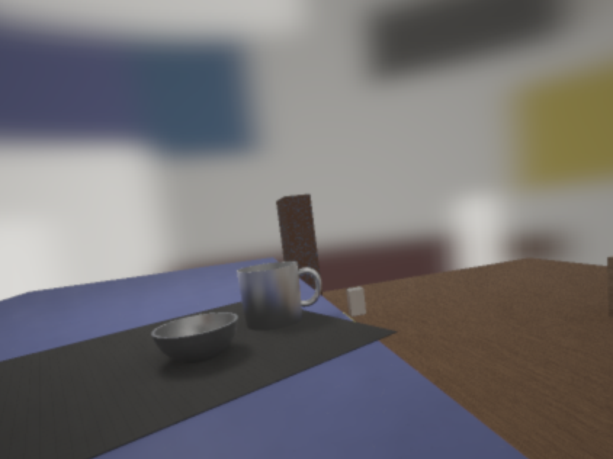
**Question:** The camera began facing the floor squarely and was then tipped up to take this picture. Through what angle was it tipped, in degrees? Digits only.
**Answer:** 88

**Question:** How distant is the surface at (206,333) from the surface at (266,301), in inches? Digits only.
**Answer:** 5

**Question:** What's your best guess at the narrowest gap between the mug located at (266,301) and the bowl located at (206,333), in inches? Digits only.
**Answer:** 2

